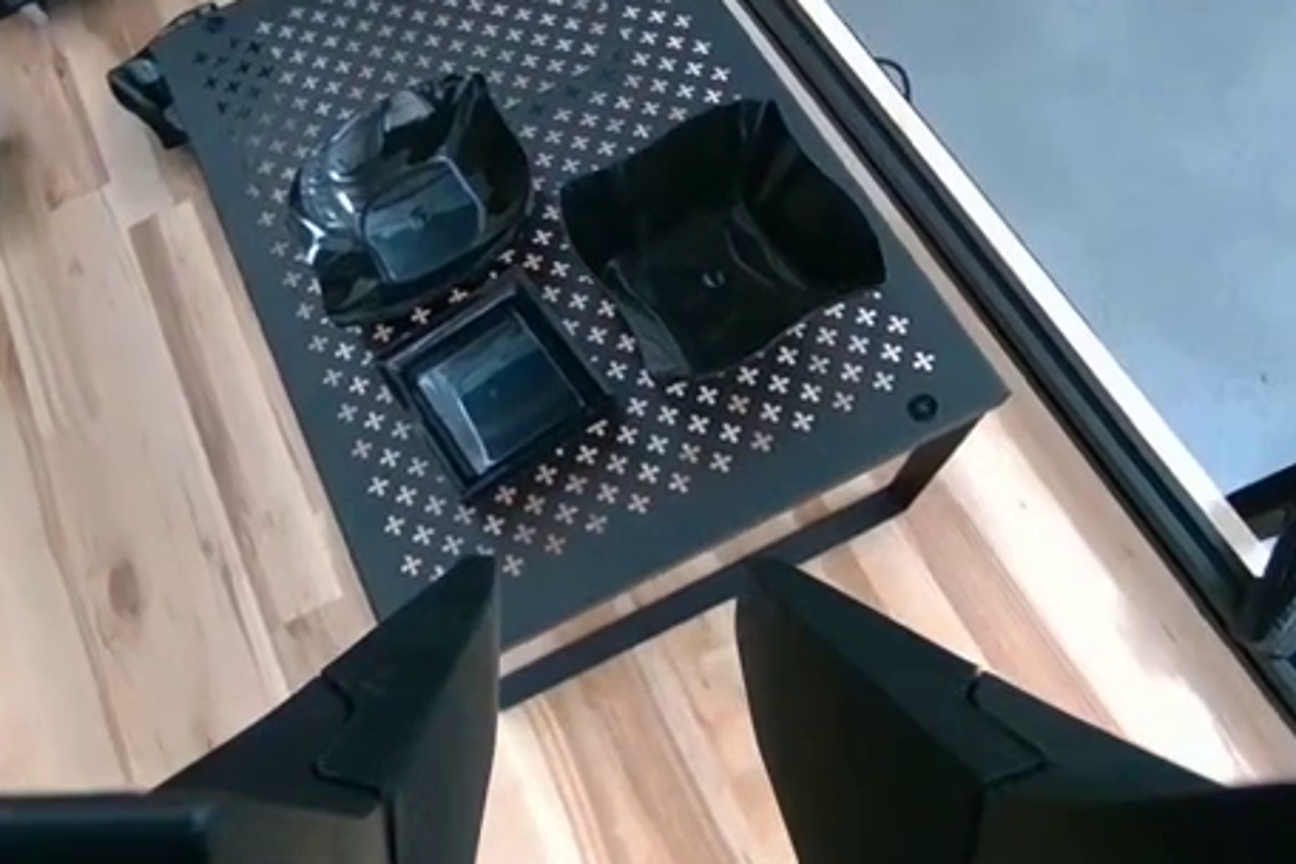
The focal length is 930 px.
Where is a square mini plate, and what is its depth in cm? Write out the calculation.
Pixel: (498, 387)
Endpoints: (423, 433), (565, 338)
Span in pixels = √((565 − 423)² + (433 − 338)²) = 171 px
Actual span ≈ 6.1 cm
Depth = focal length × actual span ÷ span in pixels = 930 × 6.1 ÷ 171 = 33.2 cm
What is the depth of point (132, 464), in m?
0.520
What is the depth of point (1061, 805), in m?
0.051
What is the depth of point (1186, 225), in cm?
138.3
